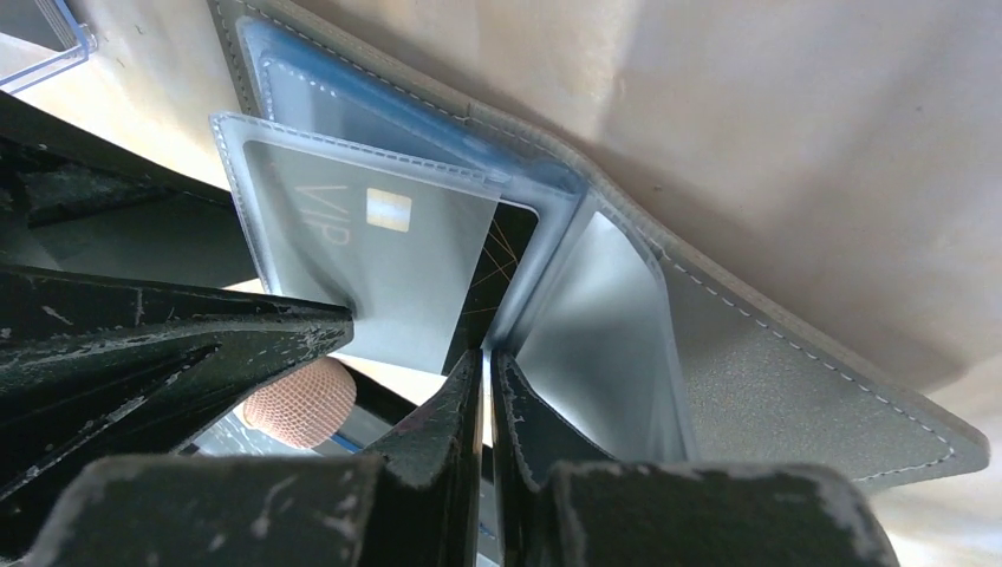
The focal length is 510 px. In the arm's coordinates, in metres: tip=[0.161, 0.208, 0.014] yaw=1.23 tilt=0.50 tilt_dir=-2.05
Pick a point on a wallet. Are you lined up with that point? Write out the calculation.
Wallet: at (631, 292)
Spot straight below the gripper: (495, 345)
Offset right in the picture ≈ 0.036 m
Offset up in the picture ≈ 0.052 m
Picture right, in the arm's axes = (cos(yaw), sin(yaw)) = (cos(1.23), sin(1.23)) = (0.334, 0.942)
Picture up, in the arm's axes = (-sin(yaw), cos(yaw)) = (-0.942, 0.334)
Move = offset right × picture right + offset up × picture up = 0.036 × (0.334, 0.942) + 0.052 × (-0.942, 0.334) = (-0.037, 0.051) m
Goal = tip + move = (0.161, 0.208) + (-0.037, 0.051) = (0.124, 0.259) m
Distance to move = √((-0.037)² + 0.051²) = 0.063 m
Lined up (within 0.02 m)? 0.063 ≥ 0.02, so no
